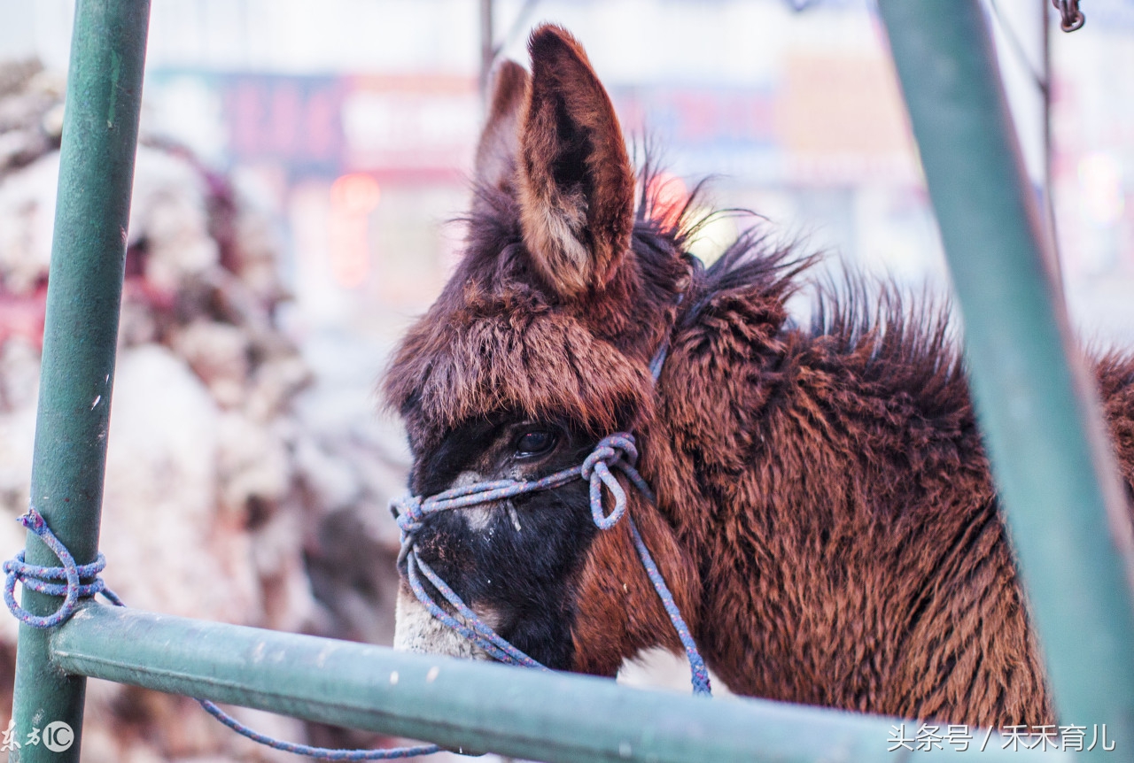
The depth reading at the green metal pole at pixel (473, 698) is 76 centimeters.
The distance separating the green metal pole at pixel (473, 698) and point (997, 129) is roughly 51 centimeters.
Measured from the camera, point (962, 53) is 68 centimeters away.
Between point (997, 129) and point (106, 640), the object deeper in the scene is point (106, 640).
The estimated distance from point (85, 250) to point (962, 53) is 76 centimeters.
